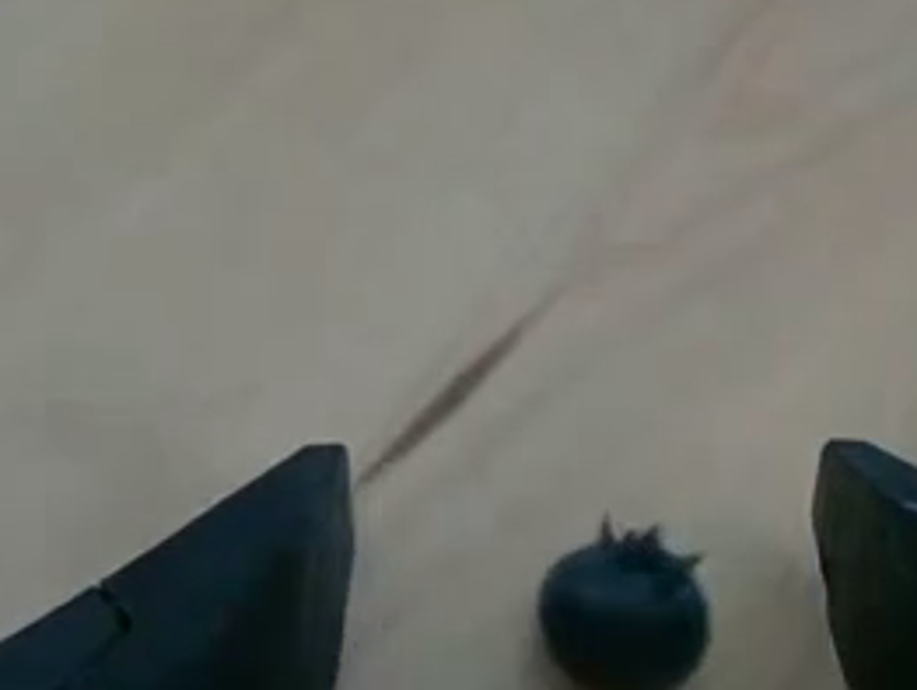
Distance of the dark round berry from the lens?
11.5 centimeters.

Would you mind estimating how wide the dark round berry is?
1.8 centimeters.

